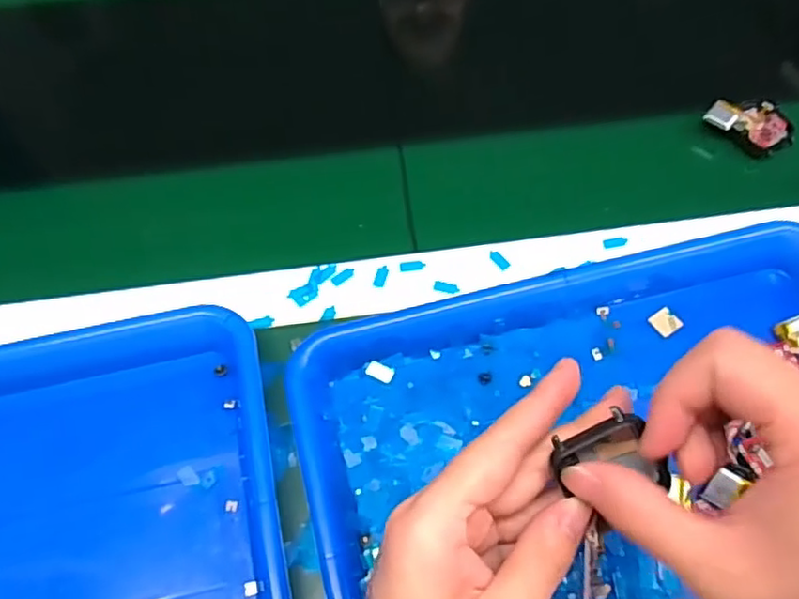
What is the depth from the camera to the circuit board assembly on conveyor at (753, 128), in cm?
45.5
